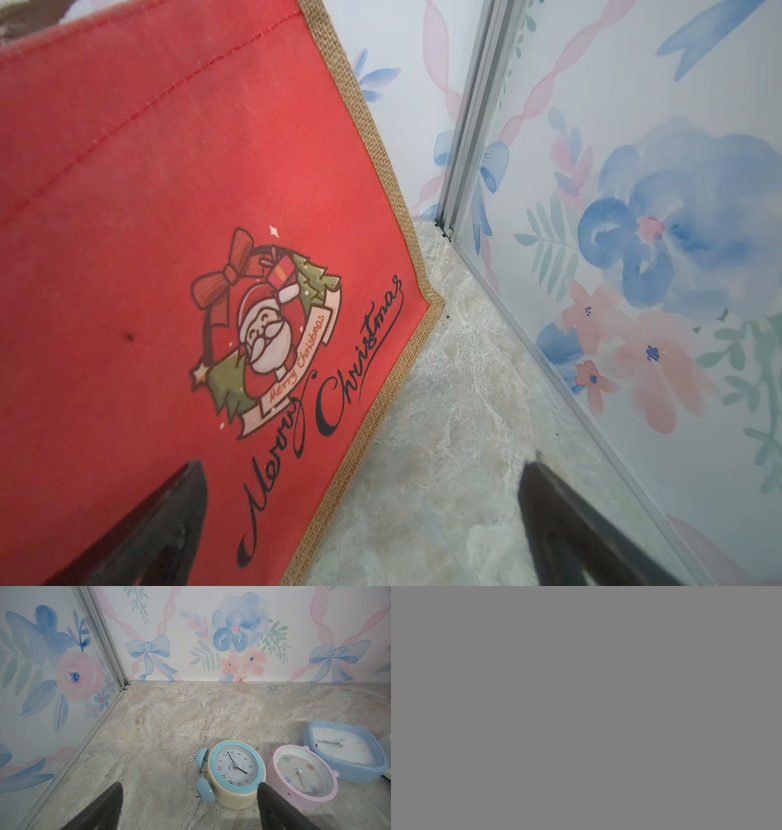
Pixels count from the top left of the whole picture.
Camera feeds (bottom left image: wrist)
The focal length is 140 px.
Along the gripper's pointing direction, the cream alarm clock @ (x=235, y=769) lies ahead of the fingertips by 0.081 meters.
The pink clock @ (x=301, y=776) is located 0.209 meters from the end effector's fingertips.
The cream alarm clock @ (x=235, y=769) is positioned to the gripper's right.
